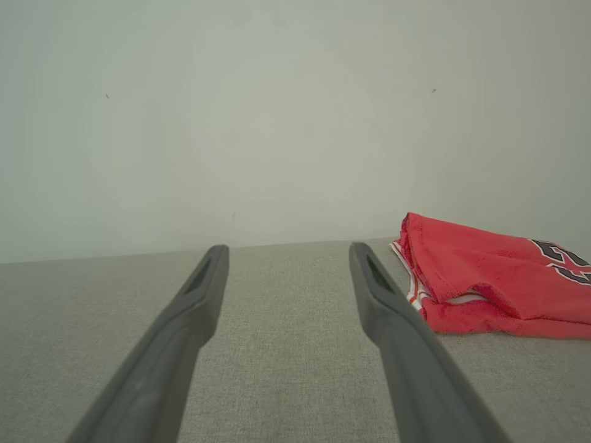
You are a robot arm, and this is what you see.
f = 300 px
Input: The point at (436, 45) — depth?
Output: about 50.3 cm
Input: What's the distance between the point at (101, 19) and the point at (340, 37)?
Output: about 40.0 cm
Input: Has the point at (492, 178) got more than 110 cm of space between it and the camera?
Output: no
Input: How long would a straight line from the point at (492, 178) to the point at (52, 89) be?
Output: about 82.8 cm
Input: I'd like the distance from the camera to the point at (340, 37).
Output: about 50.8 cm
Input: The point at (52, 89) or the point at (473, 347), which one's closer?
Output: the point at (473, 347)
